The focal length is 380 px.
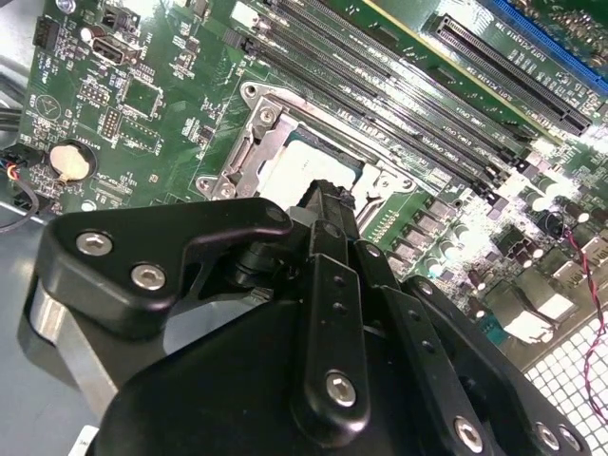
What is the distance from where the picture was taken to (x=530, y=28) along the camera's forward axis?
6.21 inches

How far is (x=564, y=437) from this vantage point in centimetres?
7.9

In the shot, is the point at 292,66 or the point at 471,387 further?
the point at 292,66

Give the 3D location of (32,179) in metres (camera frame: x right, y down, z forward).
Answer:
(-0.149, -0.026, 0.206)

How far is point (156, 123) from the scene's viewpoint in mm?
190

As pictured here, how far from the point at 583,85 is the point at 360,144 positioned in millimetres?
109

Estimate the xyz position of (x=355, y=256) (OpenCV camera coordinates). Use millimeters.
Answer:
(17, 10, 120)

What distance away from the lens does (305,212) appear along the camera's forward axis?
133 millimetres

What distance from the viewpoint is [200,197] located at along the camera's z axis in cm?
20.9

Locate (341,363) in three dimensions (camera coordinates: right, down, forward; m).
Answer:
(0.007, 0.025, 0.068)

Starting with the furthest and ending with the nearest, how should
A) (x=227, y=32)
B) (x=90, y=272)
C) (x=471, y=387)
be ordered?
(x=227, y=32) → (x=471, y=387) → (x=90, y=272)

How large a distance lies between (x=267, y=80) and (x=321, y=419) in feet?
0.519

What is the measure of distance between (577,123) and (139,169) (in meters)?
0.220

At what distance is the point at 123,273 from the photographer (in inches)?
2.66

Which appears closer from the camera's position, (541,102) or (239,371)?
(239,371)

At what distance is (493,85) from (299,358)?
0.557ft

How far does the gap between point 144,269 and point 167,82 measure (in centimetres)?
13.9

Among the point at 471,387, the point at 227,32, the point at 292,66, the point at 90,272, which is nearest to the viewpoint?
the point at 90,272

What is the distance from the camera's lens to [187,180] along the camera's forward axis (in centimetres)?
20.5

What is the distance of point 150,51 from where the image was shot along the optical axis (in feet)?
0.571

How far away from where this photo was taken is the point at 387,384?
0.077m
